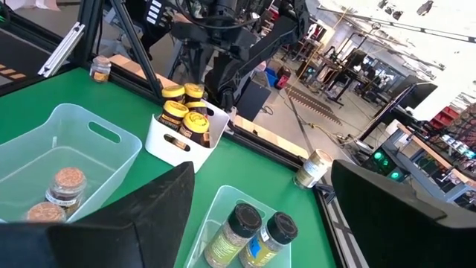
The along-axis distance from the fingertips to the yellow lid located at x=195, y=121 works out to 346 millimetres.
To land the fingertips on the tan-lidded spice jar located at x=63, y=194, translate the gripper 224 millimetres left, 118 millimetres down and 152 millimetres forward.
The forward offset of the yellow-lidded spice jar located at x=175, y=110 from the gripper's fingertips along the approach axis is 353 millimetres.
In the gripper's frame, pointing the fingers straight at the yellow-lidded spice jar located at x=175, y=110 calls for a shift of 129 millimetres left and 66 millimetres down.
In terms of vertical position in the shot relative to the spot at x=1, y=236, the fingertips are further up.
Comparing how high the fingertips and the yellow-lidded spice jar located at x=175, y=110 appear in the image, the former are lower.
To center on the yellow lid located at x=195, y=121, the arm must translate left.
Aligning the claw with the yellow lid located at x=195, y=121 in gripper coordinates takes 90 millimetres left and 86 millimetres down.
